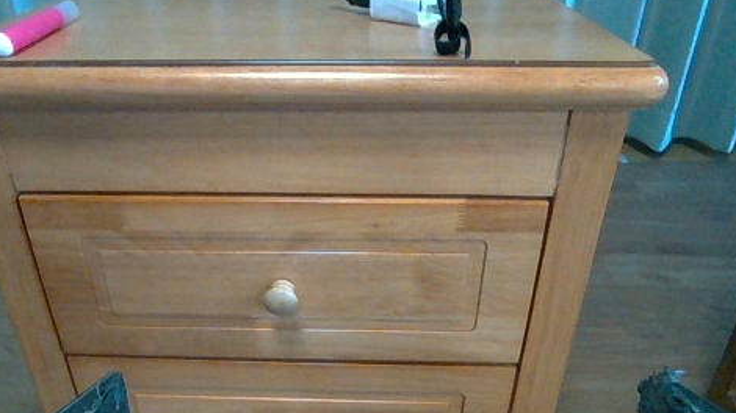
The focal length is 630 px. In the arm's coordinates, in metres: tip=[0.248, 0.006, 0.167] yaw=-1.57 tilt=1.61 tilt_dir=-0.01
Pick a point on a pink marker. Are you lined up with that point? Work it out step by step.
Pink marker: at (32, 27)
Going straight down, the gripper lands: below the image
Error right in the image ≈ -0.208 m
Error up in the image ≈ 0.375 m
Image right, in the arm's axes = (cos(yaw), sin(yaw)) = (cos(-1.57), sin(-1.57)) = (0.001, -1.000)
Image up, in the arm's axes = (-sin(yaw), cos(yaw)) = (1.000, 0.001)
Move = error right · image right + error up · image up = -0.208 · (0.001, -1.000) + 0.375 · (1.000, 0.001) = (0.375, 0.208) m
New position = tip + move = (0.248, 0.006) + (0.375, 0.208) = (0.623, 0.214) m
Length of the move = √(0.375² + 0.208²) = 0.429 m
Lined up (within 0.02 m)? 0.429 ≥ 0.02, so no
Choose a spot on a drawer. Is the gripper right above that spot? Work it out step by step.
Drawer: at (282, 277)
Going straight down, the gripper lands: below the image
Error right in the image ≈ -0.042 m
Error up in the image ≈ 0.322 m
Image right, in the arm's axes = (cos(yaw), sin(yaw)) = (cos(-1.57), sin(-1.57)) = (0.001, -1.000)
Image up, in the arm's axes = (-sin(yaw), cos(yaw)) = (1.000, 0.001)
Move = error right · image right + error up · image up = -0.042 · (0.001, -1.000) + 0.322 · (1.000, 0.001) = (0.322, 0.042) m
New position = tip + move = (0.248, 0.006) + (0.322, 0.042) = (0.570, 0.048) m
Length of the move = √(0.322² + 0.042²) = 0.325 m
Lined up (within 0.02 m)? 0.325 ≥ 0.02, so no
